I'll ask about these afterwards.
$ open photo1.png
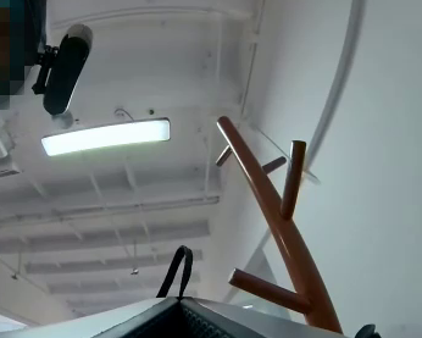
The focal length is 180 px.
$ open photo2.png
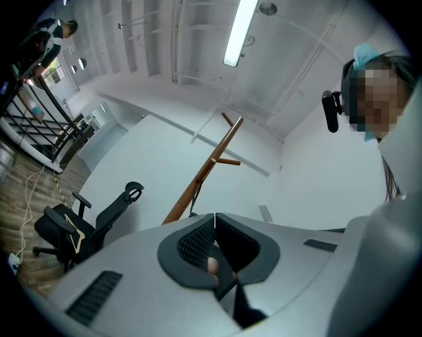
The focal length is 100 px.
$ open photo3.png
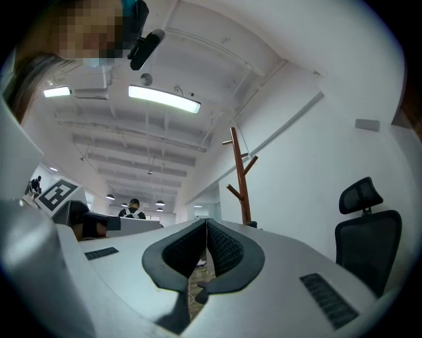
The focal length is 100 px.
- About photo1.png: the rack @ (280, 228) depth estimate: 0.7 feet.
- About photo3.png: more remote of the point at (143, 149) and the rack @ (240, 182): The point at (143, 149).
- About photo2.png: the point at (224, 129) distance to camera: 5.0 feet.
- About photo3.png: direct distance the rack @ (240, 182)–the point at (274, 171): 3.0 feet.
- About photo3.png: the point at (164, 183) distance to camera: 15.9 feet.
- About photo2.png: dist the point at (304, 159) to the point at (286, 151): 1.6 feet.
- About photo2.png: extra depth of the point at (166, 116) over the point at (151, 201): 1.6 feet.
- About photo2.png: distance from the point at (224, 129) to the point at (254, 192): 3.4 feet.
